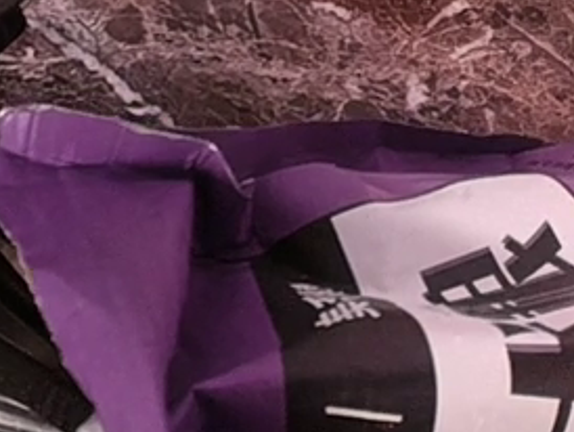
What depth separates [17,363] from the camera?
0.422ft

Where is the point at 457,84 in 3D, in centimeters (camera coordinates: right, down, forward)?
(6.7, -5.1, 27.5)

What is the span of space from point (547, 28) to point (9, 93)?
221 millimetres

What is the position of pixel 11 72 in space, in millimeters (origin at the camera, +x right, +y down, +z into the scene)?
(-105, -55, 257)

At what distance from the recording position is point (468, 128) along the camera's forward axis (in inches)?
10.67

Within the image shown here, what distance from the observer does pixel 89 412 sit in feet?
0.466

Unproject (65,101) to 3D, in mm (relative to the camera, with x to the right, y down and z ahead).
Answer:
(-82, -43, 257)

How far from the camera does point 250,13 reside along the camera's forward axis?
0.894ft

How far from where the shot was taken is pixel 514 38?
0.928 feet

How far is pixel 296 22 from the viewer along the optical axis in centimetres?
27.4

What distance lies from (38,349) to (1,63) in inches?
6.38

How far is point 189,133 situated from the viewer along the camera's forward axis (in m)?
0.257

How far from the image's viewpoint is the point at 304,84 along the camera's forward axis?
0.879ft

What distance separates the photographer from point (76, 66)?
261 mm
